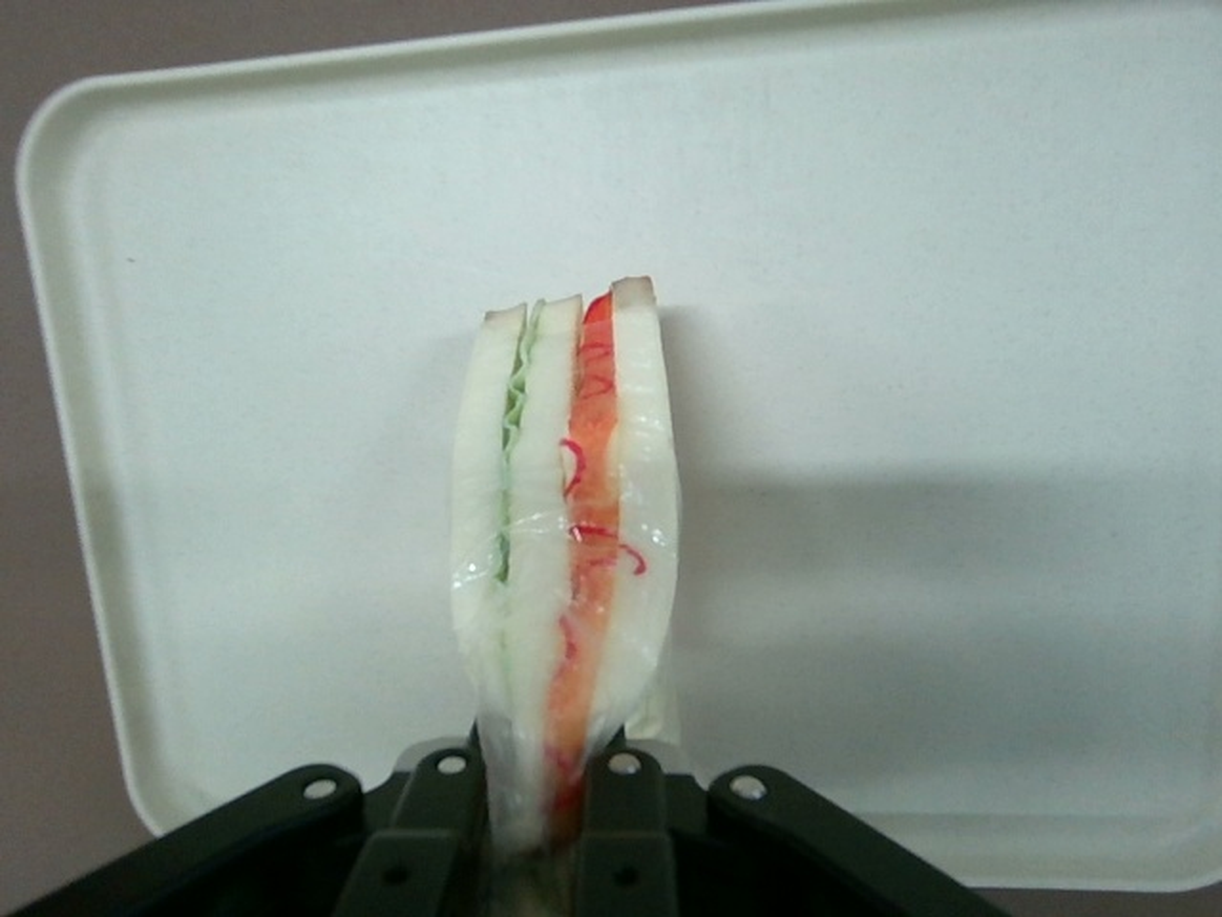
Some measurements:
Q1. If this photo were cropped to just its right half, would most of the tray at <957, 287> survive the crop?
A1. yes

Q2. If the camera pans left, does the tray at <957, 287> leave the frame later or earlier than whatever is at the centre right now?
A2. earlier

